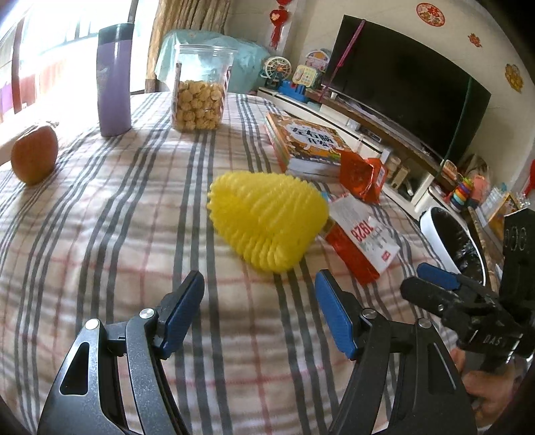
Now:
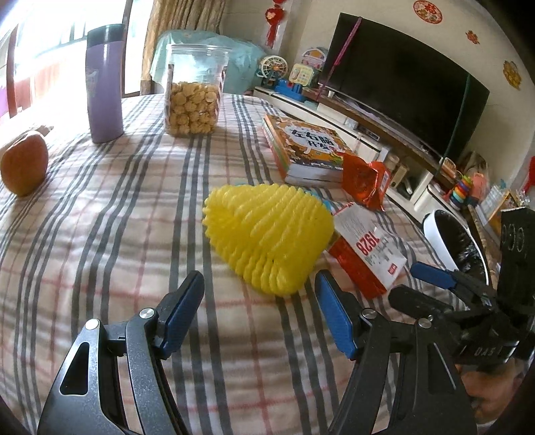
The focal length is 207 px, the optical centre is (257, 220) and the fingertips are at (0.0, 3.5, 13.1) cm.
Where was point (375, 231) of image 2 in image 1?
[369, 220]
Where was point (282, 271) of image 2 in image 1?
[279, 247]
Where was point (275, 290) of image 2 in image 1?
[272, 267]
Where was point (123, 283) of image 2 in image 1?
[131, 261]
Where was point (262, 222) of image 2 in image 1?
[261, 201]
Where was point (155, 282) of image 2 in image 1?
[161, 261]
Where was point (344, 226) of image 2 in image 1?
[339, 214]
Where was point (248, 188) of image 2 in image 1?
[250, 174]
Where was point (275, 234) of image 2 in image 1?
[273, 212]
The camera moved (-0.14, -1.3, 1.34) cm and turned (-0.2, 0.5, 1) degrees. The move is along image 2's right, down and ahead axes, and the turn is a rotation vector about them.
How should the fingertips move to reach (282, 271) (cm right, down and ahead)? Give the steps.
Same point in image 1: (279, 247)
Lens distortion: small
Corrected for the turn = (279, 247) rotated by (0.2, -0.5, -1) degrees = (278, 246)
Disparity in y = 246 - 271 = -25 px
Pixels from centre = 246 - 220 = 26 px
Depth = (focal length · move down - pixels from centre · move ahead) / disparity = (207 · (-1.3) - 26 · 1.34) / (-25) = (-269.1 - 34.84) / (-25) = -303.94 / (-25) = 12.2 cm
Right of the camera = (x - centre x) · depth / focal length = (282 - 257) · 12.2 / 207 = 1.5 cm
Down from the camera = (y - centre y) · depth / focal length = (271 - 220) · 12.2 / 207 = 3.0 cm
Offset = (right, down, depth) - fingertips = (1.5, 3.0, 12.2) - (0.0, 3.5, 13.1) = (1.5, -0.5, -0.9) cm
Would closing now pinch that exact spot? yes
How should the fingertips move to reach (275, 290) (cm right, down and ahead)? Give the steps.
Same point in image 1: (272, 267)
Lens distortion: too large to triangulate
Estimated depth ≈ 12.5 cm
Right of the camera ≈ 1.1 cm
Down from the camera ≈ 4.4 cm
Offset = (right, down, depth) - fingertips = (1.1, 4.4, 12.5) - (0.0, 3.5, 13.1) = (1.1, 0.9, -0.6) cm
Would closing now pinch that exact spot? yes
